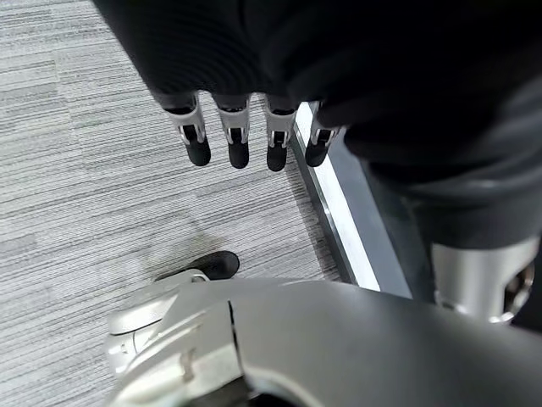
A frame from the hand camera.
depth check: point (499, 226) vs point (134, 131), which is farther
point (134, 131)
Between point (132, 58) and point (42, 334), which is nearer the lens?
point (132, 58)
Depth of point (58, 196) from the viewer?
53.4 cm
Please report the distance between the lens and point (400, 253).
55.8 cm
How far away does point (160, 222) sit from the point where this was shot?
57.7 cm
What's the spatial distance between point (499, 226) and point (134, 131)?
67.4 cm
